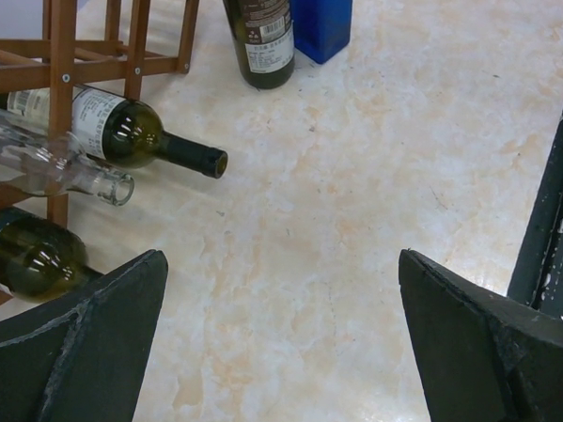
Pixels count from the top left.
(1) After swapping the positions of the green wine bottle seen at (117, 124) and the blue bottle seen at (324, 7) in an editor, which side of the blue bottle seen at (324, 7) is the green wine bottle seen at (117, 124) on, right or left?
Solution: right
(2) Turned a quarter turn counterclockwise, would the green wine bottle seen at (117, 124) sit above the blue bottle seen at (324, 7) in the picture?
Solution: no
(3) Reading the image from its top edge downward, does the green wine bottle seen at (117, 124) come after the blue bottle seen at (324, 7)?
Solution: yes
